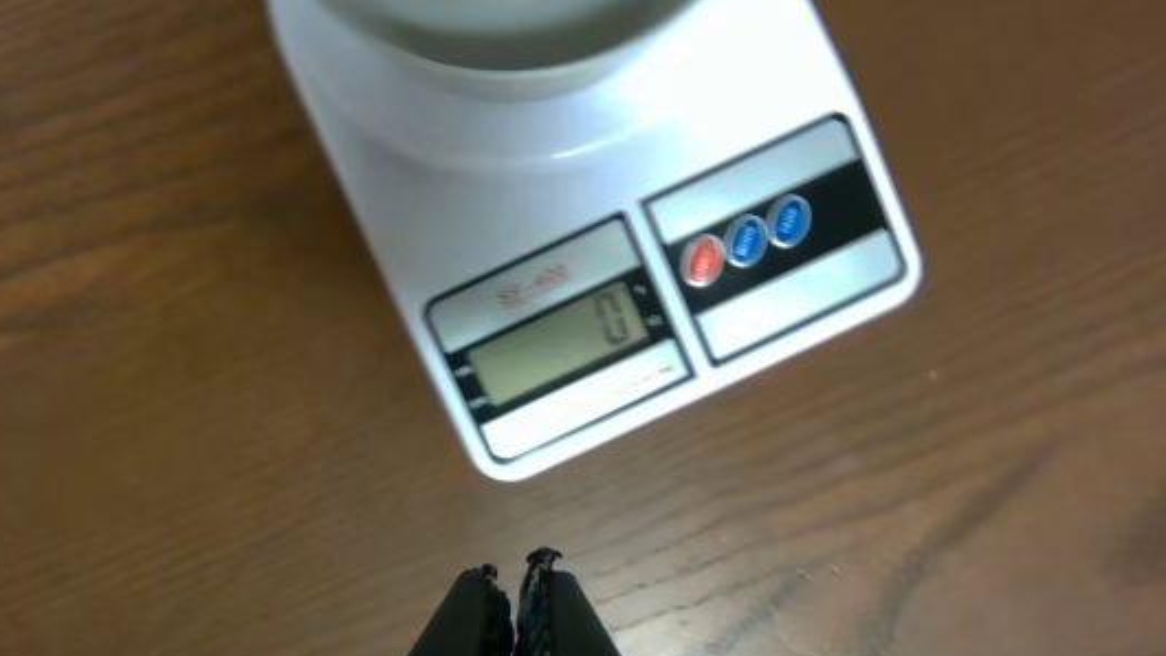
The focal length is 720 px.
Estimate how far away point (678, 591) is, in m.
0.23
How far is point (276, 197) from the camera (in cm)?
23.9
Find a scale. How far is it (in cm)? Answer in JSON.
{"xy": [614, 177], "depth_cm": 21.4}
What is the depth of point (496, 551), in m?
0.23
